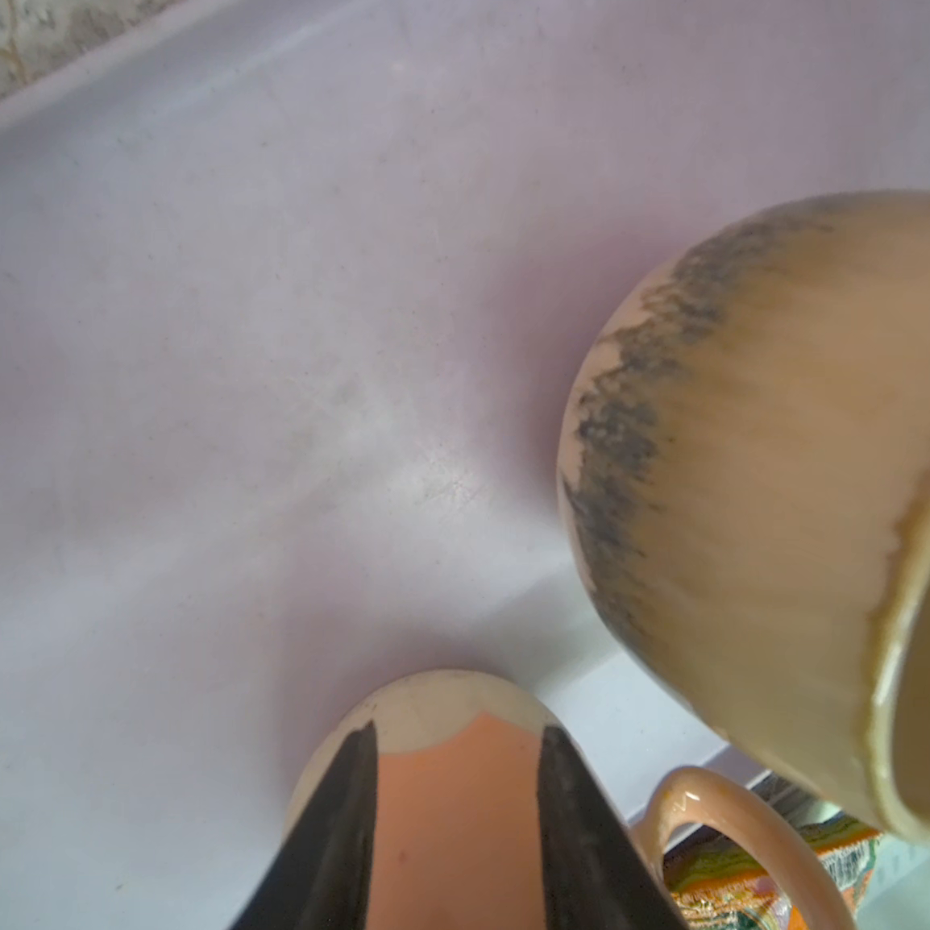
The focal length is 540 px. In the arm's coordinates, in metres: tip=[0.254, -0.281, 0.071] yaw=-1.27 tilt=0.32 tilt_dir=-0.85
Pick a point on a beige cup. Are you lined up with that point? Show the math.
Beige cup: at (886, 631)
Spot straight below the gripper: (390, 573)
Error right in the picture ≈ 0.043 m
Error up in the picture ≈ 0.039 m (measured in the arm's xy plane; from this camera angle, the point appears below the landing spot)
Picture right, in the arm's axes = (cos(yaw), sin(yaw)) = (cos(-1.27), sin(-1.27)) = (0.296, -0.955)
Picture up, in the arm's axes = (-sin(yaw), cos(yaw)) = (0.955, 0.296)
Move = error right * picture right + error up * picture up = 0.043 * (0.296, -0.955) + 0.039 * (0.955, 0.296) = (0.050, -0.030) m
Goal = tip + move = (0.254, -0.281) + (0.050, -0.030) = (0.304, -0.311) m
Length of the move = sqrt(0.050^2 + (-0.030)^2) = 0.058 m
Lined up (within 0.02 m)? 0.058 >= 0.02, so no
